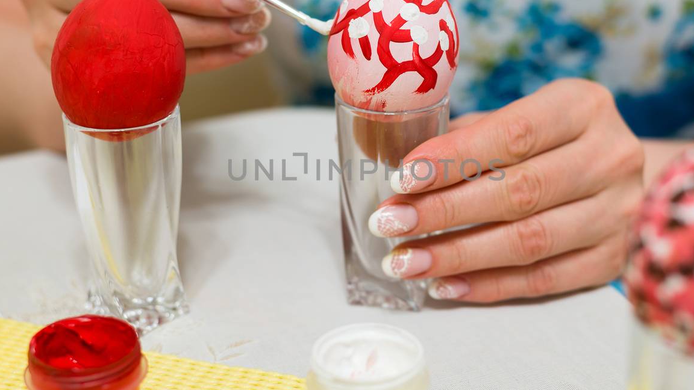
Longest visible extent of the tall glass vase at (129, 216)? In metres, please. Approx. 0.074 m
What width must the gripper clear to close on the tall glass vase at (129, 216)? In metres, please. Approx. 0.036 m
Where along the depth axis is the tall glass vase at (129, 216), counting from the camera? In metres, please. Approx. 0.507 m
